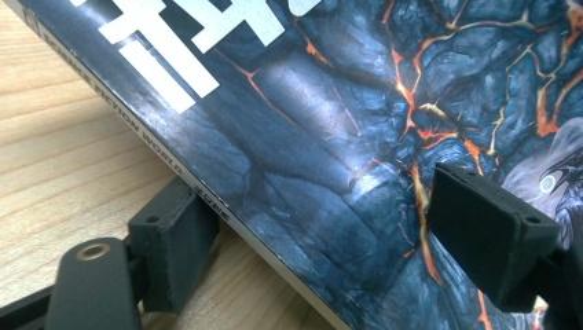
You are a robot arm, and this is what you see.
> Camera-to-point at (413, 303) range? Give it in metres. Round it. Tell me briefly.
The camera depth at the point at (413, 303) is 0.09 m.
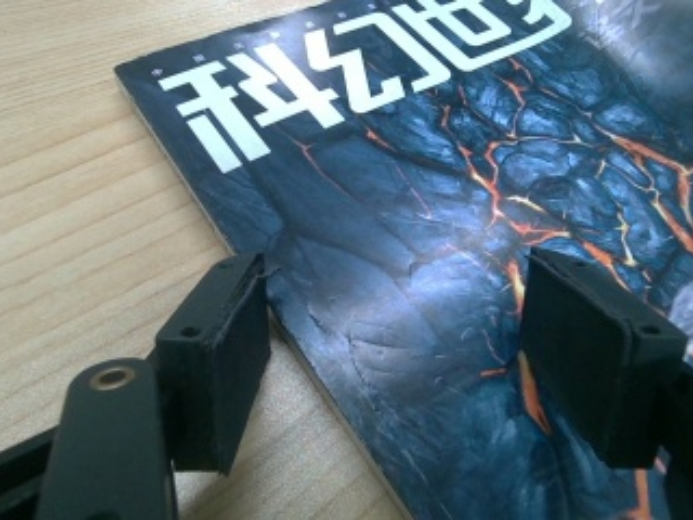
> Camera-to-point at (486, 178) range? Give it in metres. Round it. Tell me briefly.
The camera depth at the point at (486, 178) is 0.13 m.
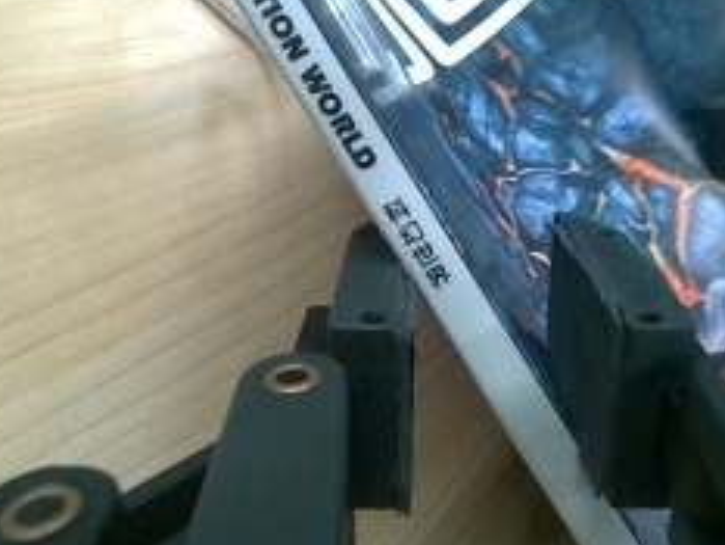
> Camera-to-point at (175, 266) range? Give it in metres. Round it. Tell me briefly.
The camera depth at the point at (175, 266) is 0.21 m.
